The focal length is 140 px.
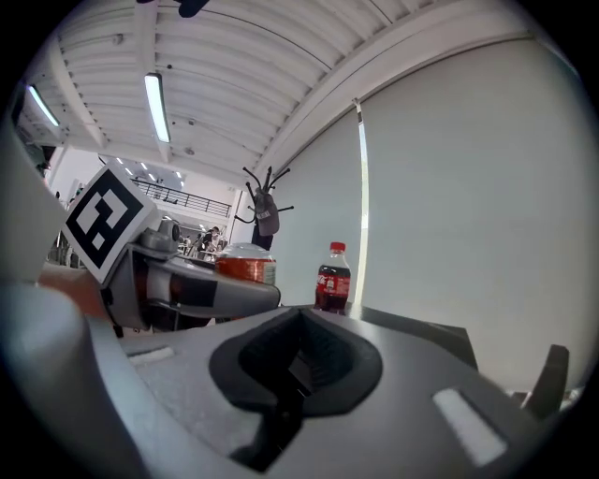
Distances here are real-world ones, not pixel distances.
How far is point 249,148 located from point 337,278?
2737 millimetres

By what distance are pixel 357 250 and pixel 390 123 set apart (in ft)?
2.811

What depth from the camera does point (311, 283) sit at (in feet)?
3.327

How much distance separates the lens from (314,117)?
4.116ft

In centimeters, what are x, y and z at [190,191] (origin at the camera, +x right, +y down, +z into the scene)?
(-560.2, -240.9, 595.4)

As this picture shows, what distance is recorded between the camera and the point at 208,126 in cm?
163.9

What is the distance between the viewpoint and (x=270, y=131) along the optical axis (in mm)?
1803

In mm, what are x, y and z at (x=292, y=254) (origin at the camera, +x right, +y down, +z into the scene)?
(-74, 156, 1322)

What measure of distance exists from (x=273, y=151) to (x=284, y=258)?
1650 millimetres

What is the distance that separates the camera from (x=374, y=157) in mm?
750

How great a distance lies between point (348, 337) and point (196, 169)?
3.717 m

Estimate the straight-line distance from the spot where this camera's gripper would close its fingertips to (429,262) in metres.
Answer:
0.621

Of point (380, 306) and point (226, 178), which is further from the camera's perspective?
point (226, 178)

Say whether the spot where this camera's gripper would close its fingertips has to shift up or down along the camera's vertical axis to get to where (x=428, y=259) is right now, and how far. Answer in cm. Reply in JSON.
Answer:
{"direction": "down", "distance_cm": 3.2}

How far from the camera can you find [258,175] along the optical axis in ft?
8.669

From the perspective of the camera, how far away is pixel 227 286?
0.300ft

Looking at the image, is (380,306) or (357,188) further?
(357,188)

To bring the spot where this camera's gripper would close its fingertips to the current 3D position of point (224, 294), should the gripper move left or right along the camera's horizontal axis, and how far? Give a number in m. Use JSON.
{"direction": "left", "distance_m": 0.047}

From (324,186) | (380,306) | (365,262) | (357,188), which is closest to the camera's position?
(380,306)

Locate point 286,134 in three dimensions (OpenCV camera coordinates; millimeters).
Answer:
(-175, -1363, 1598)

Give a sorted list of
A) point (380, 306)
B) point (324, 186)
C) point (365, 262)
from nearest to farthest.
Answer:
point (380, 306) < point (365, 262) < point (324, 186)

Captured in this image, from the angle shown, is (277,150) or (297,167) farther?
(277,150)

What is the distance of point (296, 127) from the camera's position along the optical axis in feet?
4.797

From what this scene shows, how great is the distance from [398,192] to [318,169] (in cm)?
83.1

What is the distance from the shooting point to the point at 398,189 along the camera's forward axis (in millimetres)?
607

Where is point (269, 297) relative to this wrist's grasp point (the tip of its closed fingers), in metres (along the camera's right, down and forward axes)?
(-0.019, -0.005, 0.004)

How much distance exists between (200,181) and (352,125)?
779.6 centimetres
